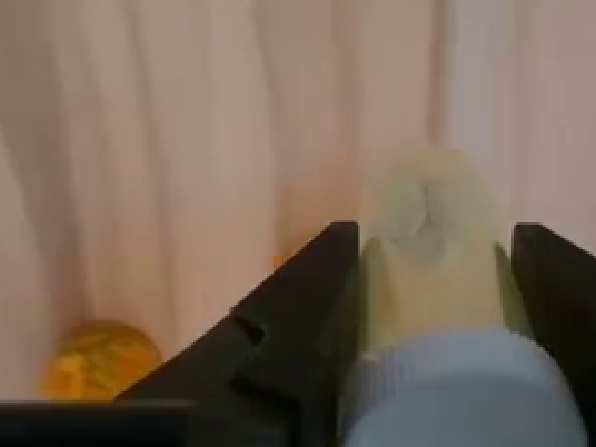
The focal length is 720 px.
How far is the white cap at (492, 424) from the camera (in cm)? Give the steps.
Real span ≈ 2.6 cm
Endpoints: (343, 424), (581, 424)
Apparent span = 581 − 343 = 238 px
Distance from the camera = focal length × real span ÷ apparent span = 720 × 2.6 ÷ 238 = 7.9 cm
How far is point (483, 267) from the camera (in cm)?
9.4
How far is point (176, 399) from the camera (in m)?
0.057
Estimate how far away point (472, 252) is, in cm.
9.7
